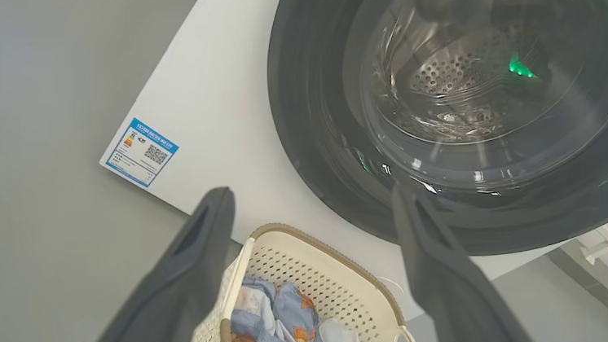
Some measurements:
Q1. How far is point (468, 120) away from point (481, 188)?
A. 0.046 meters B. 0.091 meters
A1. B

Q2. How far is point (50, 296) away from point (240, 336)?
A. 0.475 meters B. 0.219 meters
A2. B

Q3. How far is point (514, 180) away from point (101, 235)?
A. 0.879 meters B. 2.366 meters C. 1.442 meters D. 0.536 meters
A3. D

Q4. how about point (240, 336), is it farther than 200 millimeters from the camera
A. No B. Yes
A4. B

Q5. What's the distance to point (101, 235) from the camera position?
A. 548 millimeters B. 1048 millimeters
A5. A

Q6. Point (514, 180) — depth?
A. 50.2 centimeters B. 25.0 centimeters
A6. A

